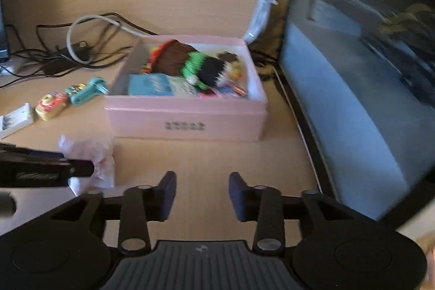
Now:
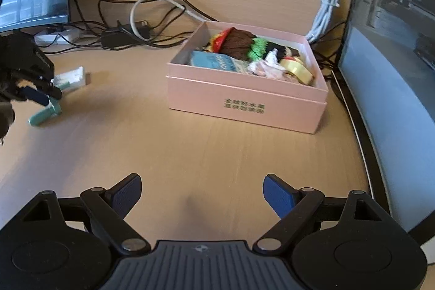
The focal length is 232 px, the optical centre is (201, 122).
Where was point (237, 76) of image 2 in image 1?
[174, 101]
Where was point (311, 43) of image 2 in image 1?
[250, 44]
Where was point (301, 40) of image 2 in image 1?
[239, 43]
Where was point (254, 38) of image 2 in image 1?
[190, 52]
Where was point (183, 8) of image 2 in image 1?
[119, 24]
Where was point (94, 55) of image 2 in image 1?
[38, 86]
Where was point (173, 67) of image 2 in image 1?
[111, 100]
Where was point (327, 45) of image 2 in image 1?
[267, 43]
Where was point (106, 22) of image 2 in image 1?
[46, 46]
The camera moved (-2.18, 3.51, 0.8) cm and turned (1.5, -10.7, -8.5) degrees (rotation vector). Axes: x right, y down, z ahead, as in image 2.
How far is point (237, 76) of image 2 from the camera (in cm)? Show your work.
Same point in image 1: (174, 101)
Lens distortion: small
Corrected for the turn = (174, 101) rotated by (-1.5, 10.7, 8.5) degrees = (220, 107)
Shift in y = 107 - 76 = 31 px
Pixels from centre = 107 - 122 = -15 px
Depth = (focal length × move down - pixels from centre × move ahead) / shift = (232 × 3.51 - (-15) × 0.8) / 31 = (814.32 - (-12)) / 31 = 826.32 / 31 = 26.7 cm
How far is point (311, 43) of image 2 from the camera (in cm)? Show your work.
Same point in image 1: (250, 44)
Lens distortion: too large to triangulate
Estimated depth ≈ 42.9 cm
